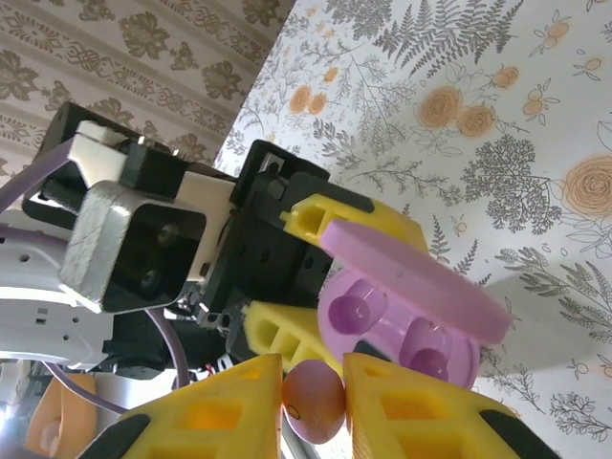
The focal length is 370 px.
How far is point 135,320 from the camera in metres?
0.41

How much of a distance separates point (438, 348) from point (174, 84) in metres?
0.63

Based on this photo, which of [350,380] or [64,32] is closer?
[350,380]

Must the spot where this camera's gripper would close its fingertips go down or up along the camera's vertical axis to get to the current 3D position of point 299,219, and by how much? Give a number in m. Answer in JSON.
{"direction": "up", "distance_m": 0.040}

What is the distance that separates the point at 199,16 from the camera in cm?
59.0

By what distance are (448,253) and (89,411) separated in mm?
731

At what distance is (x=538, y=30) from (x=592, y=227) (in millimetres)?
164

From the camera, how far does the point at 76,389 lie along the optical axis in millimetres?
374

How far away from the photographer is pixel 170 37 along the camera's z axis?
0.58 m

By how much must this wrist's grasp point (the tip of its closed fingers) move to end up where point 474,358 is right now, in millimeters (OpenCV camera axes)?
(50, 5, 22)

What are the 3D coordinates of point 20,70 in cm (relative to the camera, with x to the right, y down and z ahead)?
(-40.1, -22.1, 51.4)

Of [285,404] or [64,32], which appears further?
[64,32]

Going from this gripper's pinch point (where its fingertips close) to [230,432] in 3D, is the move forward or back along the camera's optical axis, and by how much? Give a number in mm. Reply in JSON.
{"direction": "back", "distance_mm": 34}

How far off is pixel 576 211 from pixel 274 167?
7.92 inches

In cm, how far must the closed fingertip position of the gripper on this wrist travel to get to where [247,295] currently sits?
8.3

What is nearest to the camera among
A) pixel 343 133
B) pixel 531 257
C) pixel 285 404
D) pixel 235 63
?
pixel 285 404

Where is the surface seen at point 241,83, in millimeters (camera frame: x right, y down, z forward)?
(-122, -264, 676)

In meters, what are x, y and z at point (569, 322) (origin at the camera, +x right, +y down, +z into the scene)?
(0.162, 0.058, 0.230)

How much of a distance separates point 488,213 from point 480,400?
24.4 cm

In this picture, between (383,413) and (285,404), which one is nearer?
(383,413)

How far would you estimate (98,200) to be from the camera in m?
0.12

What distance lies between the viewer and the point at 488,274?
0.892ft

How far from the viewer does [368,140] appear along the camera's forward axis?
15.39 inches

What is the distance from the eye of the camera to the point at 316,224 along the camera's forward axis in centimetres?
15.6

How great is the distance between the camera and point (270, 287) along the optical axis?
0.19 meters

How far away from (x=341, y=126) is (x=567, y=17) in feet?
0.72

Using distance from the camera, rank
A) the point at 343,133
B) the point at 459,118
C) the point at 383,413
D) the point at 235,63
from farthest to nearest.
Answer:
1. the point at 235,63
2. the point at 343,133
3. the point at 459,118
4. the point at 383,413
